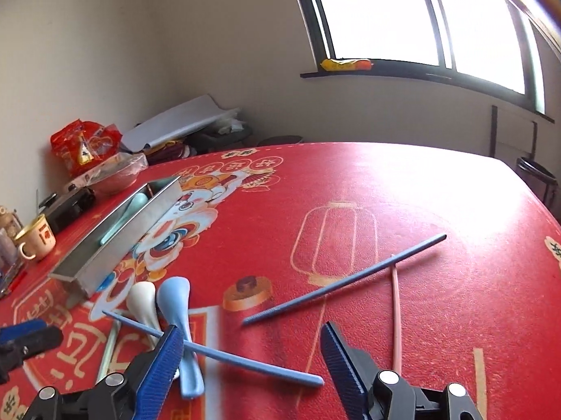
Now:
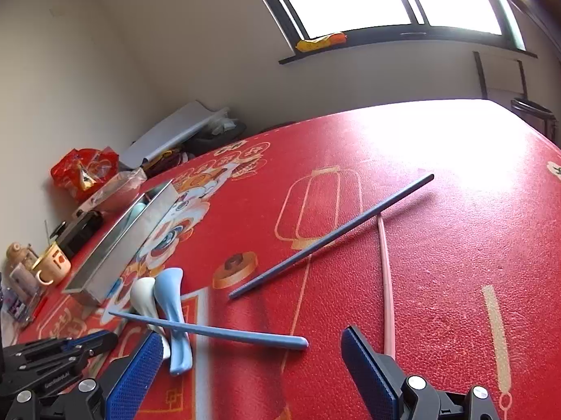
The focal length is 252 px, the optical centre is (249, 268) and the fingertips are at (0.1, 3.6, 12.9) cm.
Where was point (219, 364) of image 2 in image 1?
[232, 391]
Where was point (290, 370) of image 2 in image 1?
[305, 405]
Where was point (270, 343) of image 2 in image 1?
[286, 377]
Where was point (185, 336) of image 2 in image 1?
[193, 356]
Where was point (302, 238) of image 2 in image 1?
[318, 273]
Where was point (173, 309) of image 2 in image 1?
[181, 324]
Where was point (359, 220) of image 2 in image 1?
[376, 268]
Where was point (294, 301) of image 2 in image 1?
[309, 338]
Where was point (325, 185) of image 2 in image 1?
[342, 221]
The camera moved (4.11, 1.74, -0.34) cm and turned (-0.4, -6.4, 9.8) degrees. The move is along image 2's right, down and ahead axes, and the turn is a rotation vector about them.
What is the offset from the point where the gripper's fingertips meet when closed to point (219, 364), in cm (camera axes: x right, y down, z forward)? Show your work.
Same point in image 1: (232, 391)
Lens distortion: small
Corrected for the turn = (232, 391) rotated by (0.4, 6.4, -9.8) degrees = (281, 388)
Shift in x = 281 - 219 = 62 px
Pixels from centre = 281 - 249 = 32 px
Depth = (focal length * move right - pixels from centre * move ahead) / shift = (252 * 4.11 - 32 * (-0.34)) / 62 = (1035.72 - (-10.88)) / 62 = 1046.6 / 62 = 16.9 cm
Right of the camera: about -2.1 cm
Down from the camera: about 6.9 cm
From the fingertips = (right, down, depth) - fingertips = (-2.1, 6.9, 16.9) - (0.1, 3.6, 12.9) = (-2.2, 3.3, 4.0) cm
Would closing now pinch that exact spot? no
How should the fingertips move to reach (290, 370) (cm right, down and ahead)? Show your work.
Same point in image 1: (305, 405)
Lens distortion: too large to triangulate
Depth: about 13.9 cm
Right of the camera: about 2.4 cm
Down from the camera: about 6.0 cm
From the fingertips = (right, down, depth) - fingertips = (2.4, 6.0, 13.9) - (0.1, 3.6, 12.9) = (2.3, 2.4, 1.0) cm
Would closing now pinch that exact spot? no
